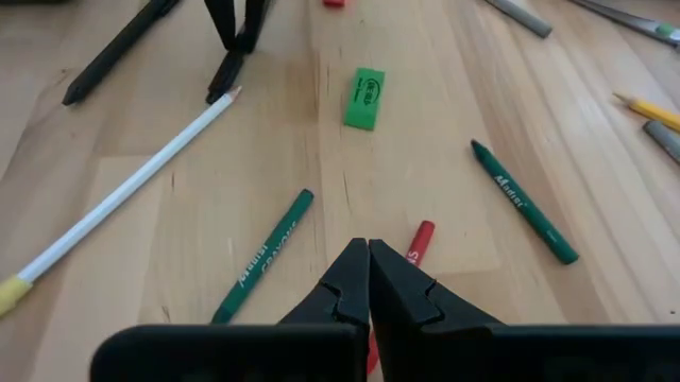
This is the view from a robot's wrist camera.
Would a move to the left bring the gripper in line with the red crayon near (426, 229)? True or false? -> False.
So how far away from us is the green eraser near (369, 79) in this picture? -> 23.7 cm.
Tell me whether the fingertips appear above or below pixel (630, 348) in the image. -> Above.
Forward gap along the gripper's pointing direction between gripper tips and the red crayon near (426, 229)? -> 7.2 cm.
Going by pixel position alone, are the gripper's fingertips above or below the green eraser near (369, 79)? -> Below.
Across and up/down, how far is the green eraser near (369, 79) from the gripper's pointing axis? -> 1.1 cm to the right and 4.6 cm up.
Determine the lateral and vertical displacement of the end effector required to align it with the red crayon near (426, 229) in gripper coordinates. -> 3.8 cm to the right and 2.9 cm down.
